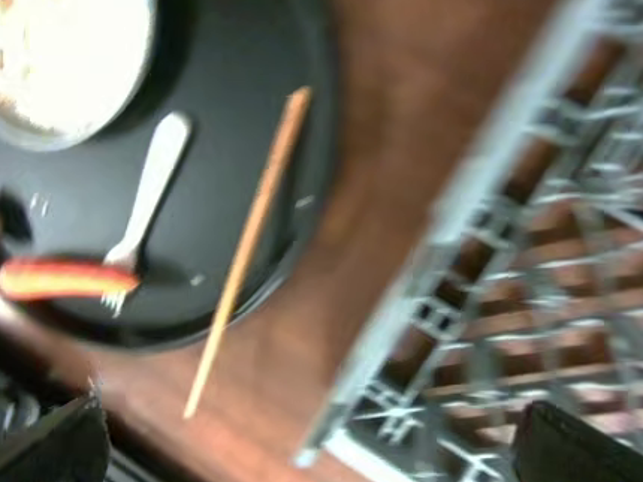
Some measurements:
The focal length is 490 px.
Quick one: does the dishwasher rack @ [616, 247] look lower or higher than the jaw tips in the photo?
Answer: higher
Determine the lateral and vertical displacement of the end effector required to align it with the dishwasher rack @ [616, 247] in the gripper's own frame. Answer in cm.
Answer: 17.2 centimeters to the right, 4.3 centimeters down
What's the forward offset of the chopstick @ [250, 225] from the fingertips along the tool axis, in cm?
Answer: 23.1 centimeters
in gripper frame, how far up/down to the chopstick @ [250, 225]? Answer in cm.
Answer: 5.1 centimeters down
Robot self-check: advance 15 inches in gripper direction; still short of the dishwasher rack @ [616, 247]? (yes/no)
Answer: no
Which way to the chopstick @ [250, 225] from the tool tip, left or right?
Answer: left
